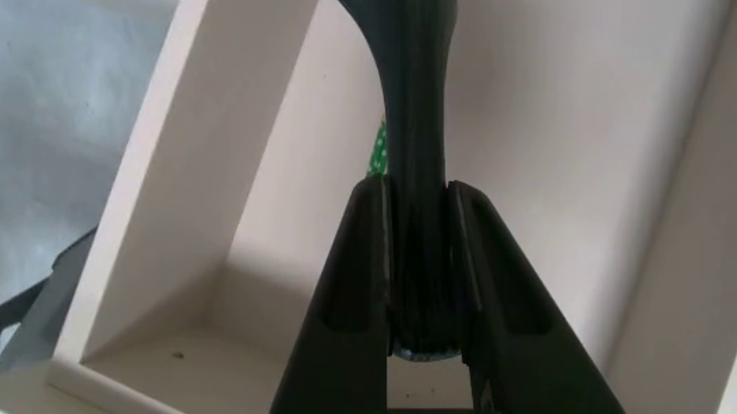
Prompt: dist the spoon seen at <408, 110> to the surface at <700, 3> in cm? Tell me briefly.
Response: It's about 38.7 cm.

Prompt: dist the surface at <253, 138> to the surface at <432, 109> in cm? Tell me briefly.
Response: It's about 27.3 cm.

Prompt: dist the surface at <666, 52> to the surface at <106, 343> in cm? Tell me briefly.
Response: It's about 47.1 cm.

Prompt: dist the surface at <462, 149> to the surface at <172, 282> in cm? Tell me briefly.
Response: It's about 25.0 cm.

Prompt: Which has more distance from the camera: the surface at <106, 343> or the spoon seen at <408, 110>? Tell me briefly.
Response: The surface at <106, 343> is the farther one.

